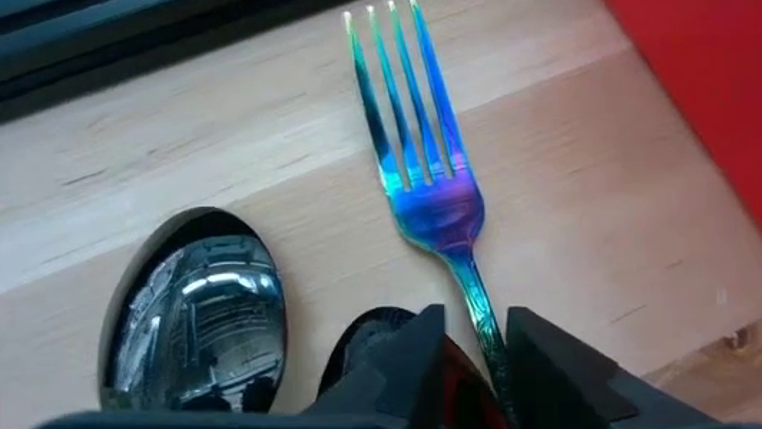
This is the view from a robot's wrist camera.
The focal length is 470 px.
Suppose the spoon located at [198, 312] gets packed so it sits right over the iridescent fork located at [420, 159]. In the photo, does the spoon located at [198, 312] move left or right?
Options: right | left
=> right
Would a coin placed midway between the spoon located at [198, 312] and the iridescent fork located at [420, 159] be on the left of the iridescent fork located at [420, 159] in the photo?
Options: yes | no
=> yes
